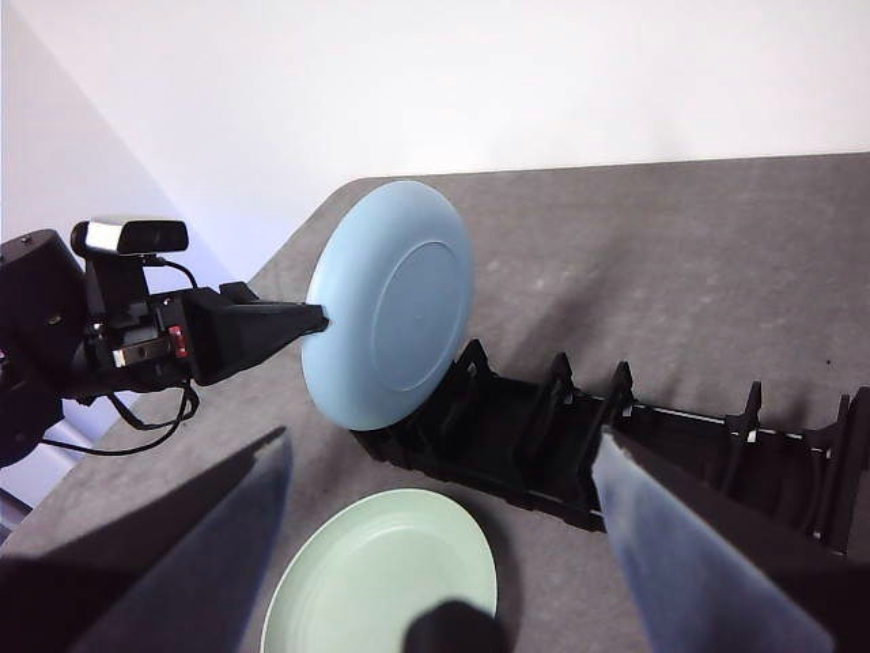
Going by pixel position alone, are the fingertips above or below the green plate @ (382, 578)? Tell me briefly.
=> The fingertips appear above the green plate @ (382, 578) in the image.
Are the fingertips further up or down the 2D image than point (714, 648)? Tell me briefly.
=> The fingertips are further up in the 2D image.
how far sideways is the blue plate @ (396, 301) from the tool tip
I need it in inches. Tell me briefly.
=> Maybe 1.3 in left.
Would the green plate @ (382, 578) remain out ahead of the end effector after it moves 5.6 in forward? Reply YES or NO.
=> YES
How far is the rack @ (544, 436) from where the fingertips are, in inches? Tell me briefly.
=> It measures 16.1 in.
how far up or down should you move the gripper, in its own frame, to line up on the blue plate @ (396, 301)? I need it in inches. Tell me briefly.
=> You'd move 2.7 in down.
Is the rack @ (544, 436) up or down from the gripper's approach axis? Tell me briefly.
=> It's down.
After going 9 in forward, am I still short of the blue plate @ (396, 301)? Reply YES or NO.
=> YES
